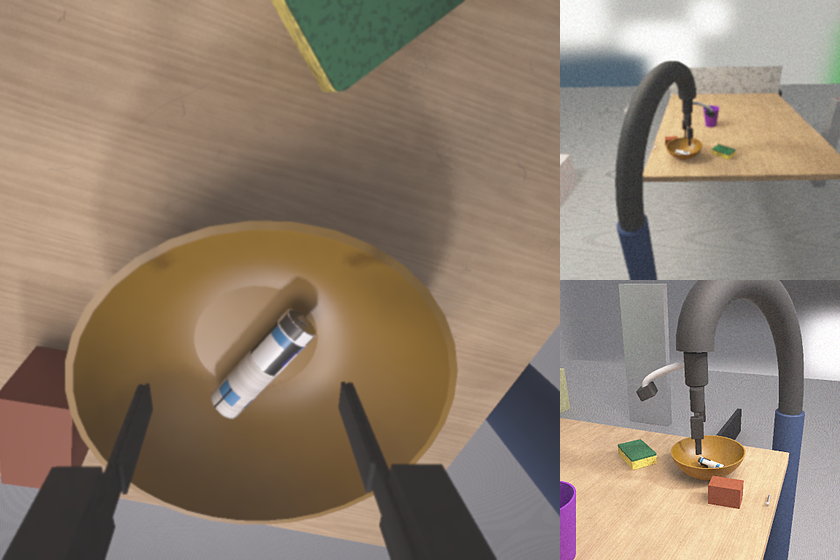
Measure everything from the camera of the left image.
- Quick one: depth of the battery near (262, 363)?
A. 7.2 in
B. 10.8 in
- A
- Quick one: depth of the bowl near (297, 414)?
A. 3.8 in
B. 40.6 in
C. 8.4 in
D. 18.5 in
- C
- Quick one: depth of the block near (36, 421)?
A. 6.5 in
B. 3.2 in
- A
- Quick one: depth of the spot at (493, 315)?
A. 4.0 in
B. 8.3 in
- B
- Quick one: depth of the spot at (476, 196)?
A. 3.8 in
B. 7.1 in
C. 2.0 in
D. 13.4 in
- B
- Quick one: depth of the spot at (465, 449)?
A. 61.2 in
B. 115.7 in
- A
